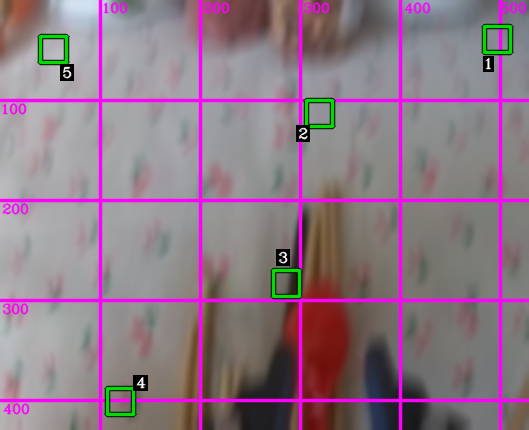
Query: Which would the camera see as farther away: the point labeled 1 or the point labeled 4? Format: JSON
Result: {"result": "point labeled 1"}
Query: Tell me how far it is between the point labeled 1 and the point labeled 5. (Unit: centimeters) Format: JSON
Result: {"result_cm": 35.9}
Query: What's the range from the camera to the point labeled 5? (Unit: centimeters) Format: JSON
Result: {"result_cm": 23.8}
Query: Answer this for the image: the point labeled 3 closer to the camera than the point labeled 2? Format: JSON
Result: {"result": true}
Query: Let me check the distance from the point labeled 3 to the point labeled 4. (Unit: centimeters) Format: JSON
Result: {"result_cm": 9.2}
